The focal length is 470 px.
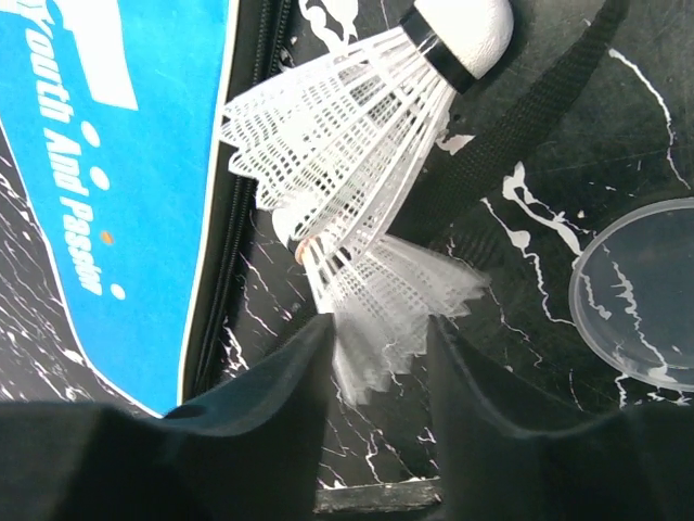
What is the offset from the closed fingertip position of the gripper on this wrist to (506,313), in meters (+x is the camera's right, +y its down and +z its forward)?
(0.050, -0.002, 0.025)

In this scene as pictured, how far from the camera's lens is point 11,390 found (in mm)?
564

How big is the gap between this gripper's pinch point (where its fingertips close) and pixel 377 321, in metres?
0.004

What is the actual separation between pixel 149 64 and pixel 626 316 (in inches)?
7.82

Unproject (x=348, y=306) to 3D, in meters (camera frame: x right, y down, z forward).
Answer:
(0.001, 0.015, 0.152)

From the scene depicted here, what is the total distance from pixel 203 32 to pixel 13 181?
0.738 ft

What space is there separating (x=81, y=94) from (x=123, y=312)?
135mm

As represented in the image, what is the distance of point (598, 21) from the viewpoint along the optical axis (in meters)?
0.116

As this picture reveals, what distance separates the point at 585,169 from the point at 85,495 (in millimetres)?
142

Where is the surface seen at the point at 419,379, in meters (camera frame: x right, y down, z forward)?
(0.034, 0.055, 0.215)

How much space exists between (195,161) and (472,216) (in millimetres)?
116

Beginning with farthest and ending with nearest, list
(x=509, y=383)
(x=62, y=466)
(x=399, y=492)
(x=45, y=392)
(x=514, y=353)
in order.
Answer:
(x=45, y=392) > (x=399, y=492) > (x=514, y=353) > (x=509, y=383) > (x=62, y=466)

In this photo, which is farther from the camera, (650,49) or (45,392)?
(45,392)

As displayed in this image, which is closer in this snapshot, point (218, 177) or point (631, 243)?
point (631, 243)

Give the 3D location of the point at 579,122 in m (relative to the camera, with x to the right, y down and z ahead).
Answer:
(0.067, -0.040, 0.130)

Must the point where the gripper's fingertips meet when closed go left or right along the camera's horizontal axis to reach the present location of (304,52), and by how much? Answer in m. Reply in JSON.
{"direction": "left", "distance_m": 0.026}

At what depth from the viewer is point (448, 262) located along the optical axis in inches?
6.83

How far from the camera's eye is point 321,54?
0.162m

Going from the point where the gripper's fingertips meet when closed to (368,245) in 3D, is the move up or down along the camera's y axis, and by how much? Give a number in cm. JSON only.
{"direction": "up", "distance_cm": 2.6}

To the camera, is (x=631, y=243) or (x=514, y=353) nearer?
(x=631, y=243)

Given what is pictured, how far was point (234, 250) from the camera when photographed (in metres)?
0.232

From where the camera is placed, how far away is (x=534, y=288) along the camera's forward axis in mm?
162

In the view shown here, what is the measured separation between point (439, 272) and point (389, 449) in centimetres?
13.2

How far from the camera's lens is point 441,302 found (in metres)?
0.161

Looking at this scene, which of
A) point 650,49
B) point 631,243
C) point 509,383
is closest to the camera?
point 509,383

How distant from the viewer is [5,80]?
236mm

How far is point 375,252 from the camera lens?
151mm
